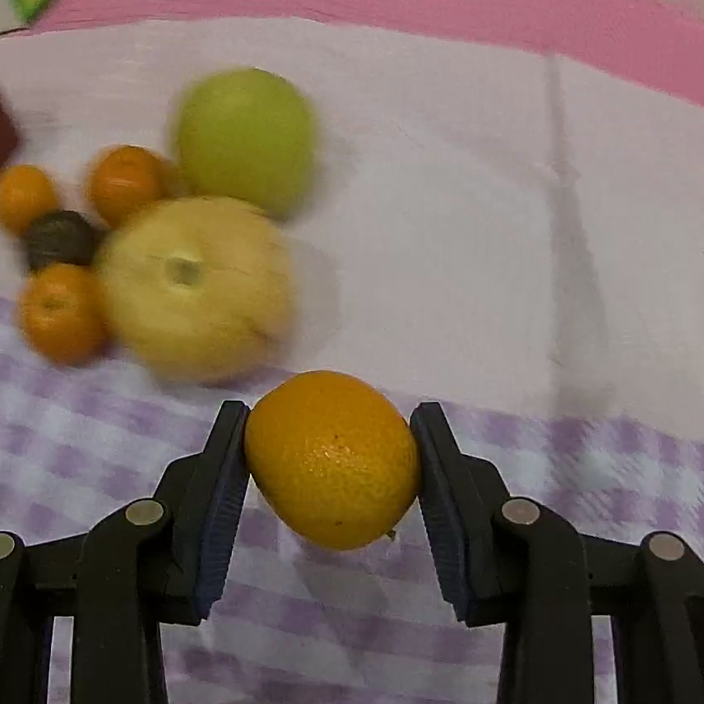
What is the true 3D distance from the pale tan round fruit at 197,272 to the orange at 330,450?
As the crow flies, the pale tan round fruit at 197,272 to the orange at 330,450 is 8.4 cm.
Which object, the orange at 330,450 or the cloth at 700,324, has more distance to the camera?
Between the cloth at 700,324 and the orange at 330,450, the one that lies farther from the camera is the cloth.
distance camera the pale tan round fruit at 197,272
The depth of the pale tan round fruit at 197,272 is 15.8 cm.
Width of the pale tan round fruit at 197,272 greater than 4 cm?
yep
